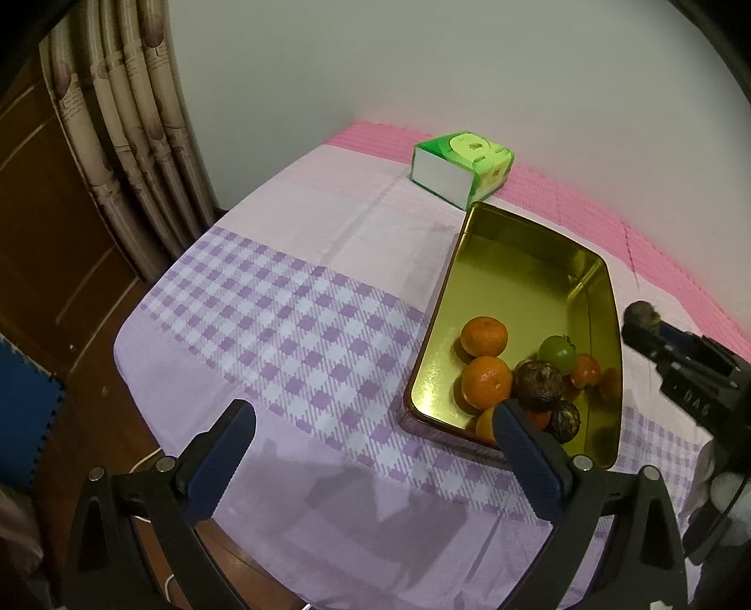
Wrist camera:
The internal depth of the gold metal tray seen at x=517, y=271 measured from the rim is 45 millimetres.
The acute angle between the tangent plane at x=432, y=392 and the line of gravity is 88°.
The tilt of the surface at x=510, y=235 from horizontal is 87°.
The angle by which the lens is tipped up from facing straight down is 34°.
